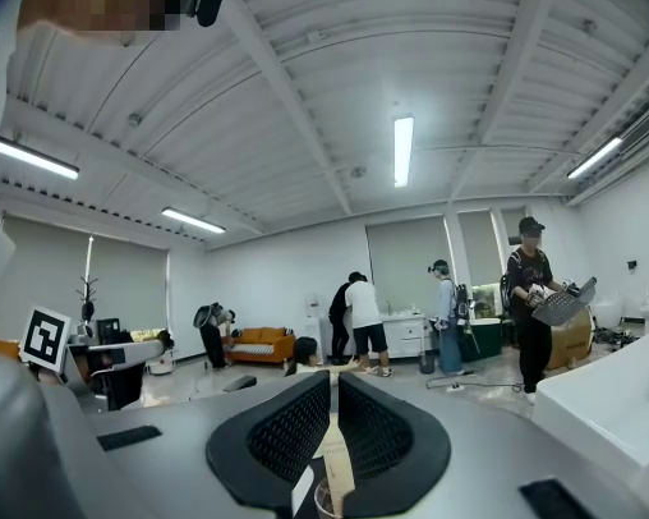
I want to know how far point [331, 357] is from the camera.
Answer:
312.9 cm
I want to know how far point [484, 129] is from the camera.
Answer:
150.7 cm
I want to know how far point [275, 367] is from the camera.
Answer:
294.5 cm
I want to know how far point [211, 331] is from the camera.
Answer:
297.6 cm
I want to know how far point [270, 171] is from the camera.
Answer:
246.5 cm
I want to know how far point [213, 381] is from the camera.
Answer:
240.0 cm
